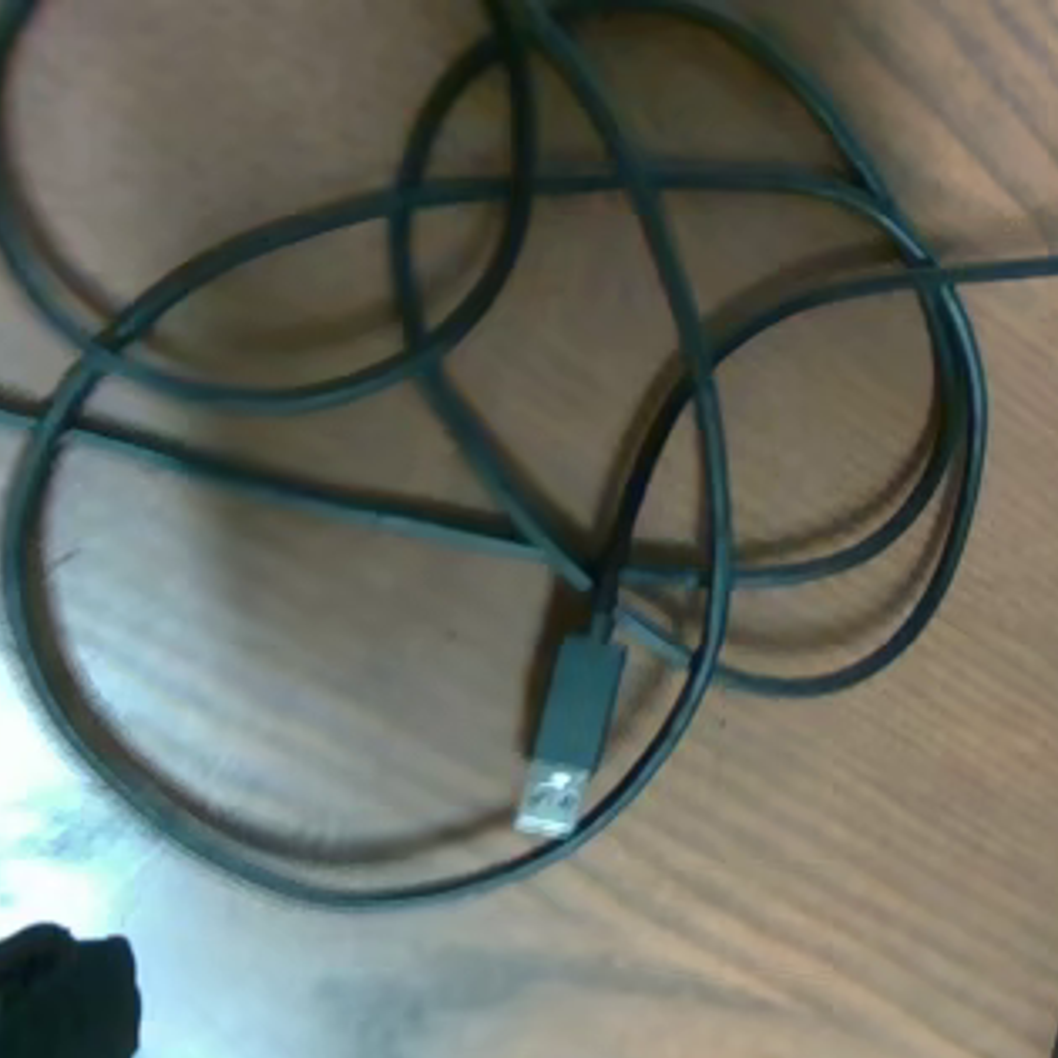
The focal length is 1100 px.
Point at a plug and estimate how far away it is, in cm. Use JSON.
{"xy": [592, 656], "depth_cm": 22.7}
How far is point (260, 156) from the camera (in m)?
0.20
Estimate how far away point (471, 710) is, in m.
0.23
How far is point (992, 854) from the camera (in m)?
0.28
